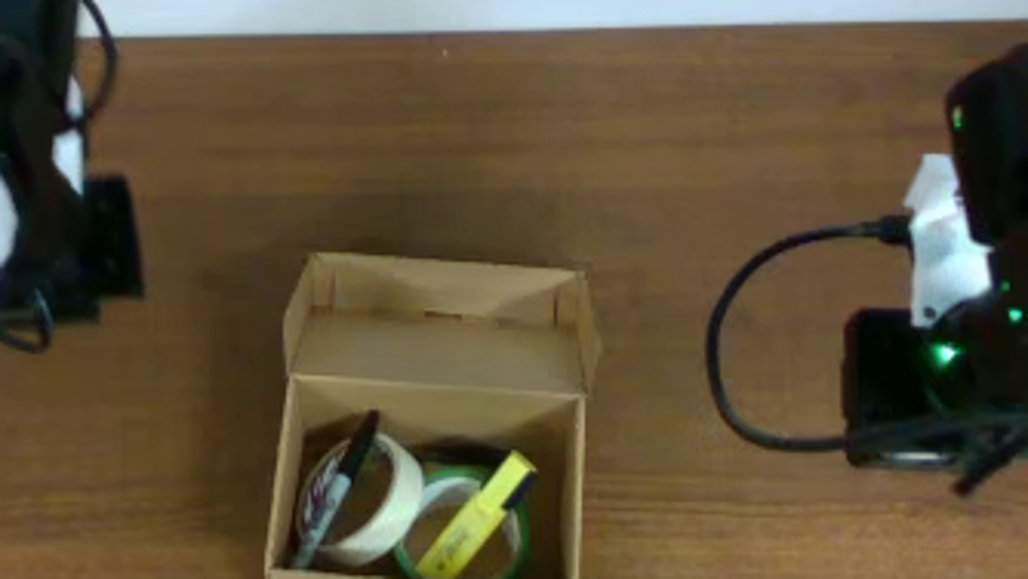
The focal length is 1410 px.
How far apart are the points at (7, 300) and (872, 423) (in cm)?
42.5
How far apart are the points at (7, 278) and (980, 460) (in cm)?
46.5
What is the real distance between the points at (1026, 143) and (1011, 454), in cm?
14.6
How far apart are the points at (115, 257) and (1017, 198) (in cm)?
42.7
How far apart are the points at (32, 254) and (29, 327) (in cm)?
8.4
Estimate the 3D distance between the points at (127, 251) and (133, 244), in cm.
0.5
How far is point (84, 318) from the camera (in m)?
0.741
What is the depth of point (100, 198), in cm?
73.1
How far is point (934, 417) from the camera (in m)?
0.602
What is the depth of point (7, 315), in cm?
72.3
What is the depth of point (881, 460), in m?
0.620
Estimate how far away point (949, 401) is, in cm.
58.5
